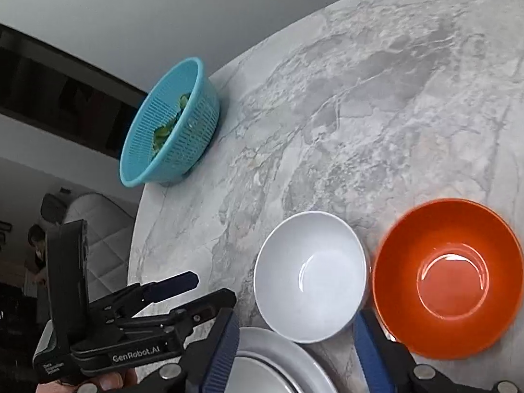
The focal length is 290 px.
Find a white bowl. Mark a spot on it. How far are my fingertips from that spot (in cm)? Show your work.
Where the fingertips would meet: pixel (296, 321), depth ≈ 12.9 cm
White bowl: pixel (310, 276), depth ≈ 29.5 cm
Forward = object depth − fingertip depth = 29.5 − 12.9 = 16.6 cm
Right of the fingertips ≈ 1.6 cm
Down from the fingertips ≈ -0.1 cm
Straight-line distance = √(forward² + right² + down²) = √(16.6² + 1.6² + (-0.1)²) = 16.7 cm
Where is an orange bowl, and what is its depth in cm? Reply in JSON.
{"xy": [449, 278], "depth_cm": 21.0}
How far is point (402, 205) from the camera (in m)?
0.254
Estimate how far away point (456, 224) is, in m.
0.199
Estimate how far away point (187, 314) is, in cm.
19.1
